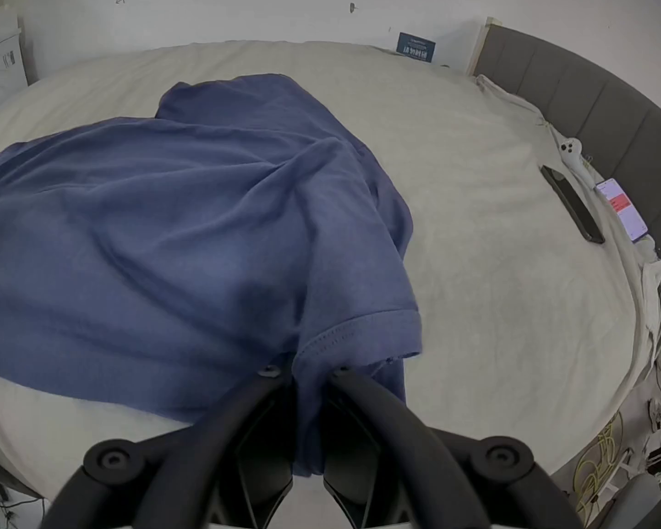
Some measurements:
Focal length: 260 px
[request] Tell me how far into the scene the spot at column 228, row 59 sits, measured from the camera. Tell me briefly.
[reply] Depth: 40.5 cm.
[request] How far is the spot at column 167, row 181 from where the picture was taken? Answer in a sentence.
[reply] It's roughly 15.5 cm from the lens.
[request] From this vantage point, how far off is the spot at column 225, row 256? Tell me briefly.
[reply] 14.5 cm.
